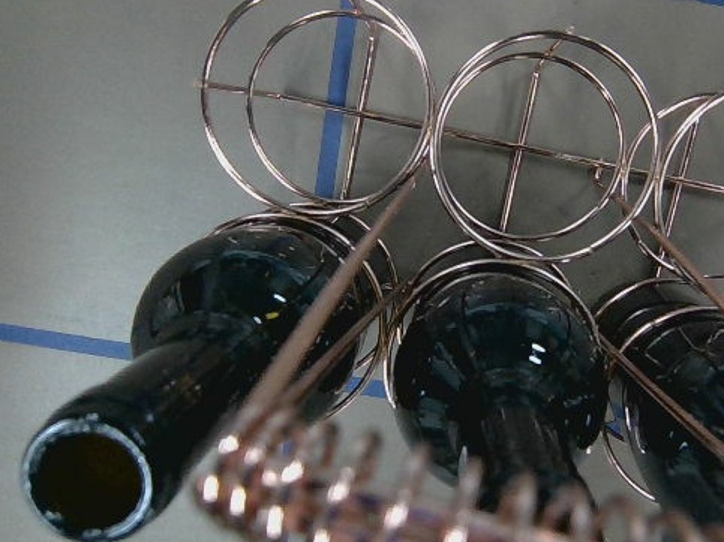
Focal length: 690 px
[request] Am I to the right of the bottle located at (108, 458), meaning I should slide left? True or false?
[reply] true
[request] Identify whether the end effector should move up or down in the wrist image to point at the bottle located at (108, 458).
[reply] up
